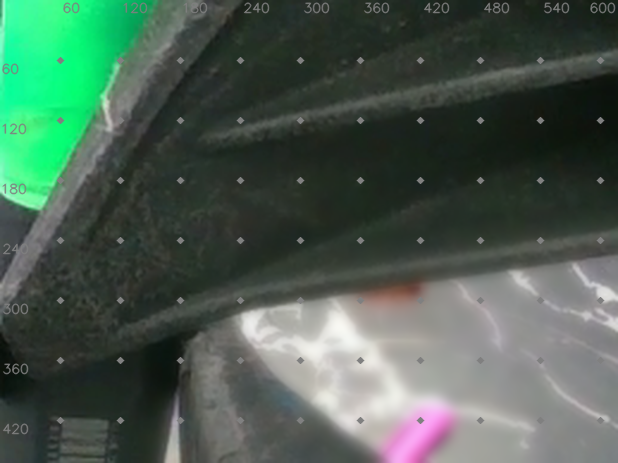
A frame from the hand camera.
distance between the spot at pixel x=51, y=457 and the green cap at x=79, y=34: 5.7 cm.
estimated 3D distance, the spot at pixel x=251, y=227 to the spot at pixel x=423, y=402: 35.7 cm.
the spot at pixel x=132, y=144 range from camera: 10.1 cm.
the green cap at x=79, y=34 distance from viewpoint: 10.9 cm.
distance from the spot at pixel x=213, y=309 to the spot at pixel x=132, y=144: 2.3 cm.
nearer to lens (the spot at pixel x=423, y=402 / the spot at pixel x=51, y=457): The spot at pixel x=51, y=457.
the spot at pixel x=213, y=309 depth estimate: 11.5 cm.
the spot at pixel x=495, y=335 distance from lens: 48.1 cm.
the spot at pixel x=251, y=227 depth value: 11.3 cm.
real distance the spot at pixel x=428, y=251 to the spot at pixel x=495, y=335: 37.4 cm.
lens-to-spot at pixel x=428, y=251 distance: 11.5 cm.
